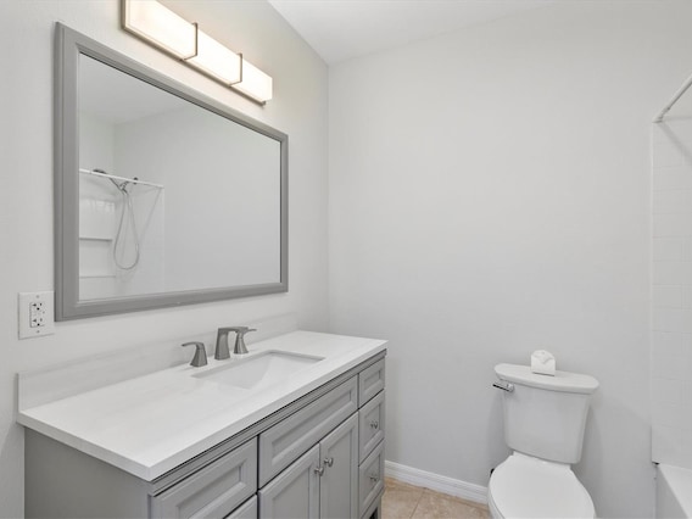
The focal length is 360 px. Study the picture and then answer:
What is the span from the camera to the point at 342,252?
91.2 inches

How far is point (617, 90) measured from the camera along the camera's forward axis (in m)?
1.62

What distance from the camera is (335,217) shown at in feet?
7.68

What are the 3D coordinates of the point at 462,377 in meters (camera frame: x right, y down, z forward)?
(0.64, 0.64, 1.96)

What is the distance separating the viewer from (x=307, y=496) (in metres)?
1.18

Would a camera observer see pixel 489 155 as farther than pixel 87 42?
Yes

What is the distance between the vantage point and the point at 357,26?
1.99m

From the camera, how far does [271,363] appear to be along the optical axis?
1600 mm

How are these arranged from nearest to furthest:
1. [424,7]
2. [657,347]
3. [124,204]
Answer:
[124,204] → [657,347] → [424,7]

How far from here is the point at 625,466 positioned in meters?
1.60

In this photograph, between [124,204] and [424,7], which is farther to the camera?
[424,7]

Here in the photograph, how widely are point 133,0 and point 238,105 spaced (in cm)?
52

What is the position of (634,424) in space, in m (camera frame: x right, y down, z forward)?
(1.30, 0.74, 1.59)

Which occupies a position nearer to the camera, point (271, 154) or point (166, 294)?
point (166, 294)

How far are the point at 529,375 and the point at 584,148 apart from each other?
111 centimetres

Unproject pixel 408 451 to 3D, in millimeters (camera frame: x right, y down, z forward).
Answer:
(371, 1125, 2112)

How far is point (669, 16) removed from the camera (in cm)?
153

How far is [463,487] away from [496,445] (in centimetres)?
31

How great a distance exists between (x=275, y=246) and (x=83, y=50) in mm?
1058

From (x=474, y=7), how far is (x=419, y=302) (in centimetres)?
156

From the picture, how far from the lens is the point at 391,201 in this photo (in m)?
2.16

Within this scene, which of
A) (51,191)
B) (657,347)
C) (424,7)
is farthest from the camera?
(424,7)

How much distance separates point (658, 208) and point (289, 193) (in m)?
1.75
